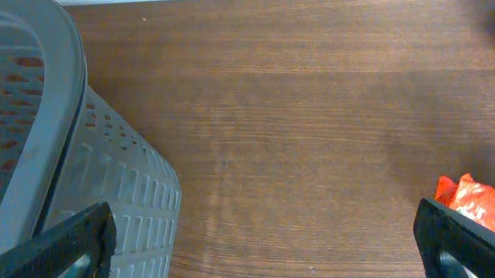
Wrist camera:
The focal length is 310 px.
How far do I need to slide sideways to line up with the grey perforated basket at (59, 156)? Left by 95 millimeters
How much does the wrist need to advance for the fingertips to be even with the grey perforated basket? 46 millimeters
